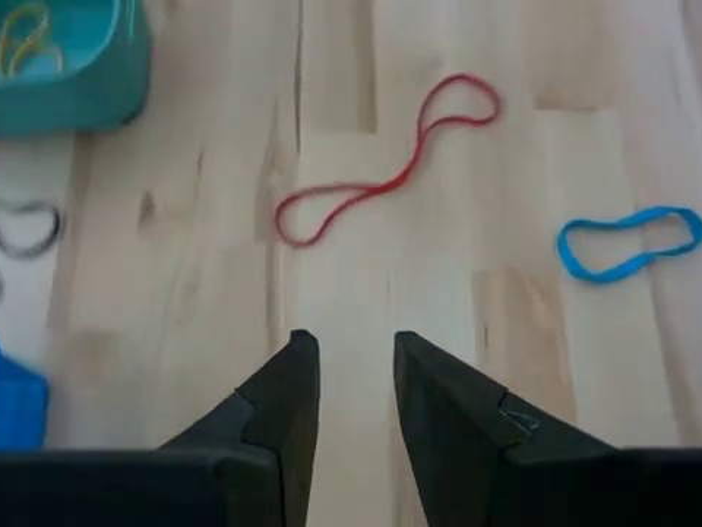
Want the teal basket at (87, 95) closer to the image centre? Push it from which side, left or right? Left.
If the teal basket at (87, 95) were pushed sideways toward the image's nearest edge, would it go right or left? Left.
